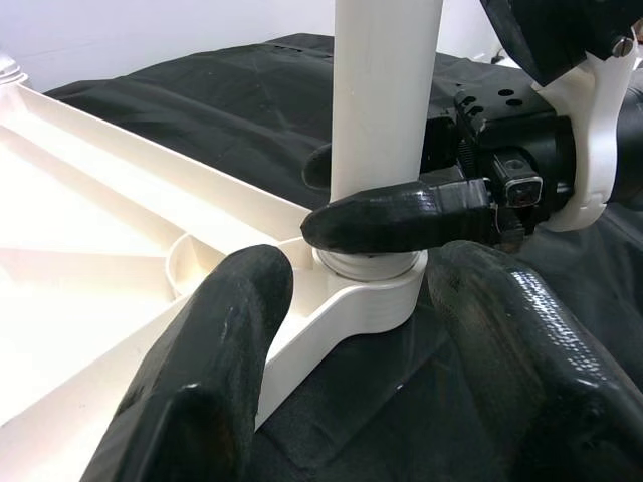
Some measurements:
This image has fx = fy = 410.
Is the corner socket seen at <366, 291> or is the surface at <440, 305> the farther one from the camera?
The corner socket seen at <366, 291>
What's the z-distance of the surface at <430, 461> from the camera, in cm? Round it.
14 centimetres
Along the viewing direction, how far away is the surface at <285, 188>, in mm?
274 millimetres
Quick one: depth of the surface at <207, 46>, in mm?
568 millimetres
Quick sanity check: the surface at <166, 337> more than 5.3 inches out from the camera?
No
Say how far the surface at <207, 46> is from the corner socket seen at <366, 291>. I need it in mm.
533 millimetres
